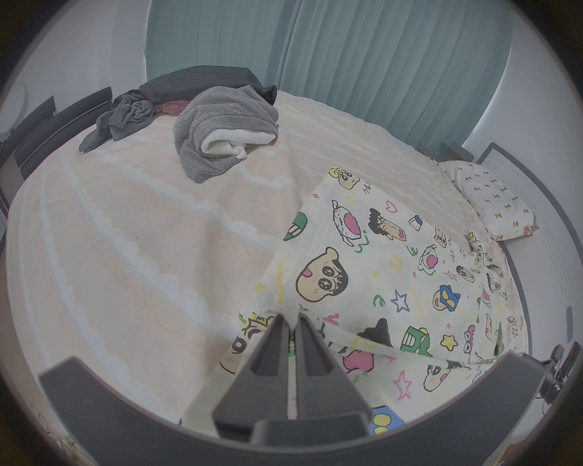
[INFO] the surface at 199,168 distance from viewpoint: 6.6 inches
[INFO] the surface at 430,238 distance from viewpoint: 7.8 inches
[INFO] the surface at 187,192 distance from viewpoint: 6.2 inches
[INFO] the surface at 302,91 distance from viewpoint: 39.1 inches
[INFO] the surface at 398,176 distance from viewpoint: 13.0 inches
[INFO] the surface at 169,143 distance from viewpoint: 8.3 inches
